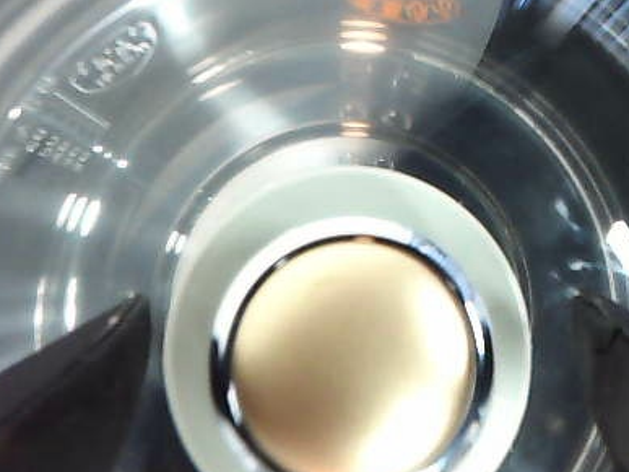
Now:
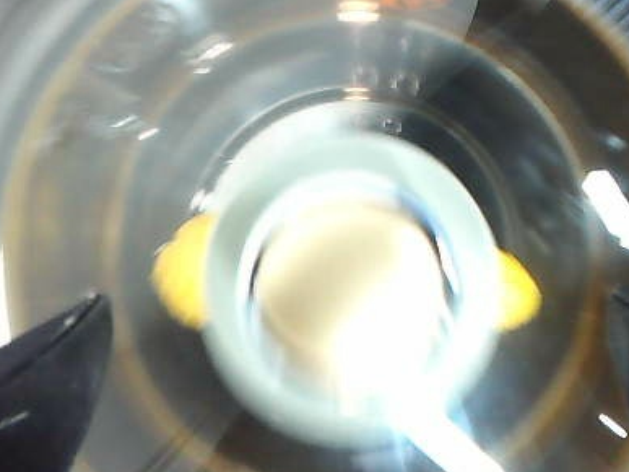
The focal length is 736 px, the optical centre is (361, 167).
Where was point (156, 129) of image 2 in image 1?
[128, 161]
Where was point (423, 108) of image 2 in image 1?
[425, 150]
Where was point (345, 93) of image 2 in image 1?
[341, 131]
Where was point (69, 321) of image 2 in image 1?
on the gripper
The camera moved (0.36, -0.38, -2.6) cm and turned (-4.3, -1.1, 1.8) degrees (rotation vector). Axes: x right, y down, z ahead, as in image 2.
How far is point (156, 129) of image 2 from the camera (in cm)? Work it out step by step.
In image 1: (128, 161)
Lens distortion: small
Corrected for the turn = (128, 161) rotated by (4.3, 1.1, -1.8) degrees = (142, 113)
Parallax in y = 113 - 129 = -16 px
Pixels from centre = 113 - 167 = -54 px
Depth = (focal length * move down - pixels from centre * move ahead) / parallax = (736 * (-0.38) - (-54) * (-2.6)) / (-16) = (-279.68 - 140.4) / (-16) = -420.08 / (-16) = 26.3 cm
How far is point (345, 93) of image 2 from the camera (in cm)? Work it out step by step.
In image 1: (341, 131)
Lens distortion: small
Corrected for the turn = (341, 131) rotated by (4.3, 1.1, -1.8) degrees = (353, 76)
Parallax in y = 76 - 93 = -17 px
Pixels from centre = 76 - 167 = -91 px
Depth = (focal length * move down - pixels from centre * move ahead) / parallax = (736 * (-0.38) - (-91) * (-2.6)) / (-17) = (-279.68 - 236.6) / (-17) = -516.28 / (-17) = 30.4 cm
